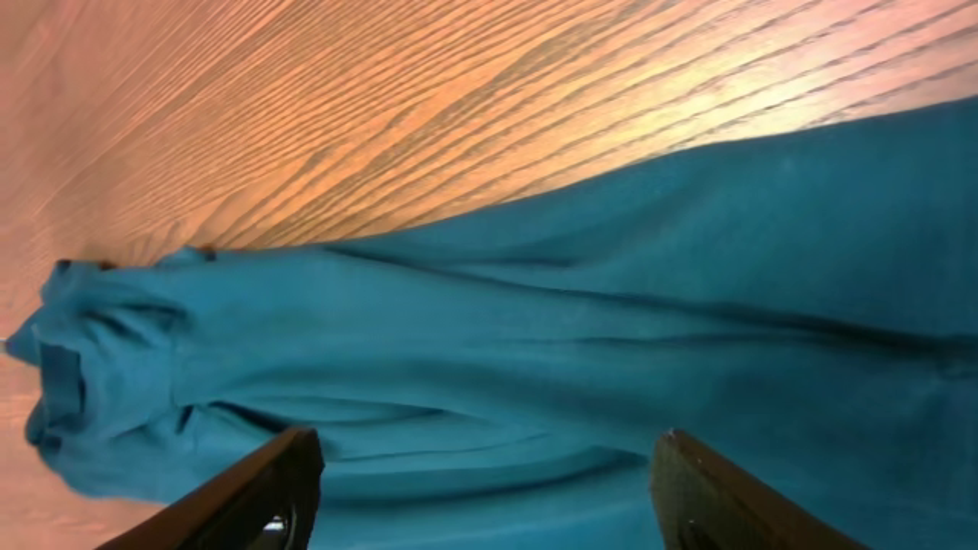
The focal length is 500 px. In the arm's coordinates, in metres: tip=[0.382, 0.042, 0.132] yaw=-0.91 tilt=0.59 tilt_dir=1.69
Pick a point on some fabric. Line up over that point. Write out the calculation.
Fabric: at (722, 295)
Spot straight below the gripper: (640, 321)
Offset right in the picture ≈ 0.030 m
Offset up in the picture ≈ 0.014 m
Picture right, in the arm's axes = (cos(yaw), sin(yaw)) = (cos(-0.91), sin(-0.91)) = (0.614, -0.790)
Picture up, in the arm's axes = (-sin(yaw), cos(yaw)) = (0.790, 0.614)
Move = offset right × picture right + offset up × picture up = 0.030 × (0.614, -0.790) + 0.014 × (0.790, 0.614) = (0.029, -0.015) m
Target = tip + move = (0.382, 0.042) + (0.029, -0.015) = (0.411, 0.027) m
Length of the move = √(0.029² + (-0.015)²) = 0.033 m
Lined up before the move (within 0.02 m)? 0.033 ≥ 0.02, so no
